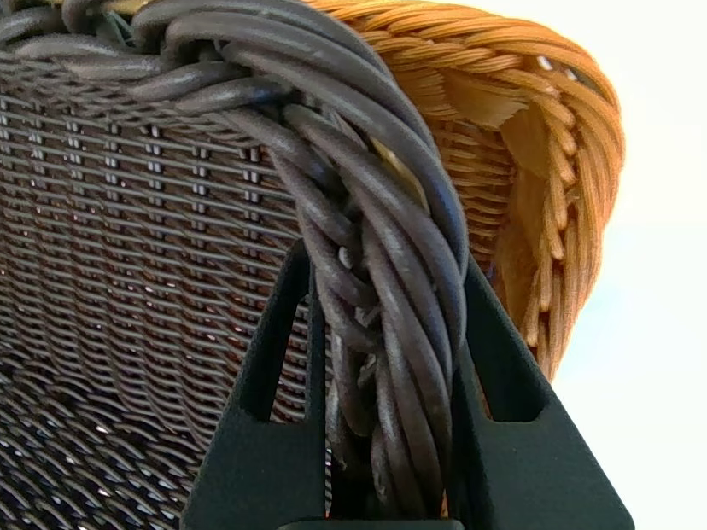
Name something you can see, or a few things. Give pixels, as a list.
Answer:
- orange basket [524, 131]

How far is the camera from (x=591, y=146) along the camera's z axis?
0.135m

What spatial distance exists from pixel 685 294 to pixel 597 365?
0.179 ft

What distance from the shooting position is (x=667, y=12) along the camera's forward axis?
0.228 m

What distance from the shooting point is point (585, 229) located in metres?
0.141

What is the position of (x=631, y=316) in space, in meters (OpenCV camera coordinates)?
(0.133, 0.025, 0.272)

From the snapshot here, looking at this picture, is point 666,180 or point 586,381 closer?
point 666,180

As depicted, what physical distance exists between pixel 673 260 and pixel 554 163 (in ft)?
0.501

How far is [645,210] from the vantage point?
9.98 inches

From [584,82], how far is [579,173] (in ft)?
0.071

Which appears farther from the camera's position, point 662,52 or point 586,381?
point 586,381

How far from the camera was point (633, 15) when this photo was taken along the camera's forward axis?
233 mm

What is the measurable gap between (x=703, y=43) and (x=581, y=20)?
4.7cm

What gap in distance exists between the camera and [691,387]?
0.269 meters

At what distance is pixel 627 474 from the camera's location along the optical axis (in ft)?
0.979

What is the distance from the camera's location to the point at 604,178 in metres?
0.137

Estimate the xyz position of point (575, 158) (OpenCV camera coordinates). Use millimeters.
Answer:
(53, -26, 136)
